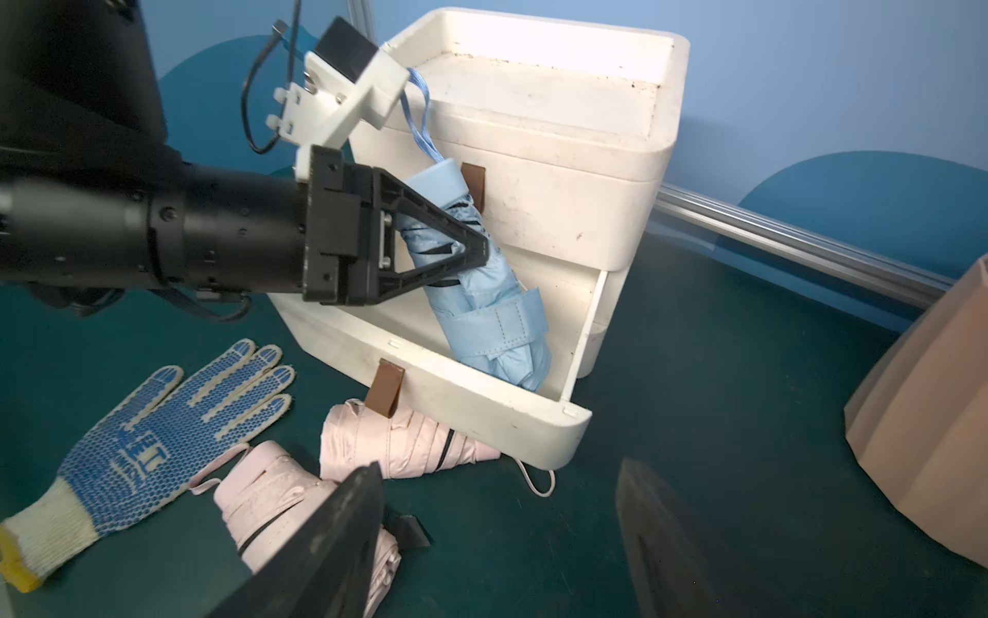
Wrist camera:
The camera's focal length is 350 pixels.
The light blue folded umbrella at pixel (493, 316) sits 172 mm from the gripper's fingertips.
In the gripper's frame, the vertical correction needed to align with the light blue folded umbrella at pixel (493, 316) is 42 mm down.
